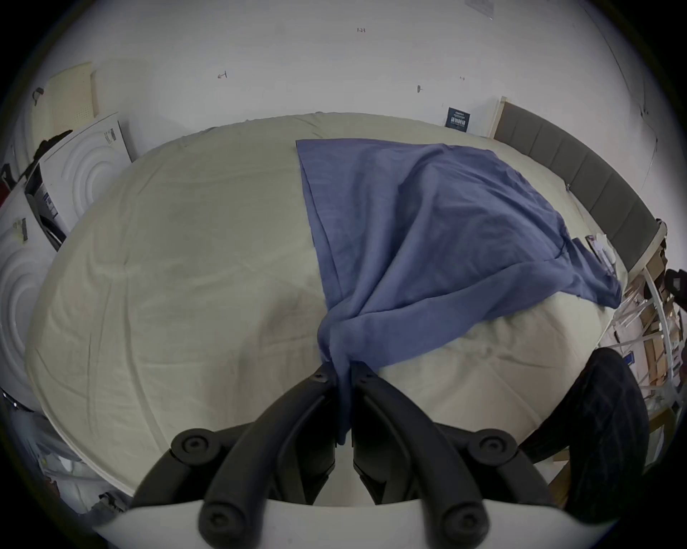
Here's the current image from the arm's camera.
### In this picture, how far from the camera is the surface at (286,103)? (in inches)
28.1 in

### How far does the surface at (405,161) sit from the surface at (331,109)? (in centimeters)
80.4 cm

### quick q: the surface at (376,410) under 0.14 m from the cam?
Yep

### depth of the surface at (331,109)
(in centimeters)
78.0 cm

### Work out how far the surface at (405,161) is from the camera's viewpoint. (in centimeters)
29.9 cm

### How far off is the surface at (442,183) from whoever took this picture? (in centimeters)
28.2 cm

